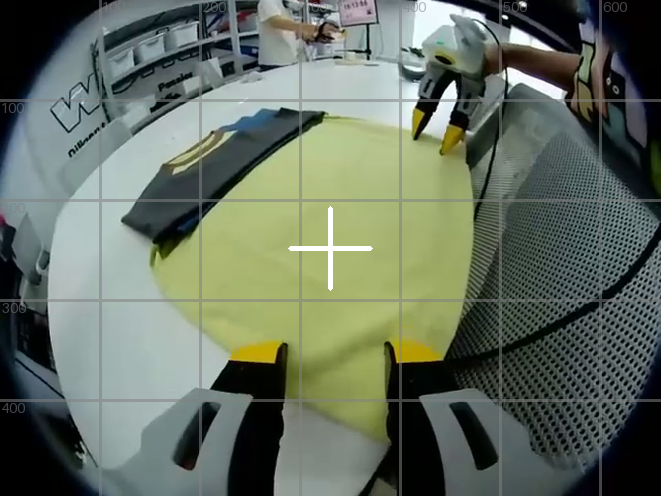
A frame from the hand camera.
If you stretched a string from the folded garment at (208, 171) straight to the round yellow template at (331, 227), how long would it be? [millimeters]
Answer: 194
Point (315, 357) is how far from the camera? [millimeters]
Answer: 118
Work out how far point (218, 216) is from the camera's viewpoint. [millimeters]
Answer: 191
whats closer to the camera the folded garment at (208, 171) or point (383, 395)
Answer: point (383, 395)
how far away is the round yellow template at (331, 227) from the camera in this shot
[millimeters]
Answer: 178
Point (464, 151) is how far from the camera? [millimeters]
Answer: 269
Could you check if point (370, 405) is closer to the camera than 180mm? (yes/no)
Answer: Yes.
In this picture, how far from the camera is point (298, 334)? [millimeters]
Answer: 126
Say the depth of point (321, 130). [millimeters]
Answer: 299
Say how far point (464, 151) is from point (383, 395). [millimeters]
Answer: 332
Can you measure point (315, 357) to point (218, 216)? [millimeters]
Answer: 157
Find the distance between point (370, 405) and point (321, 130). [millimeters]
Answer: 335
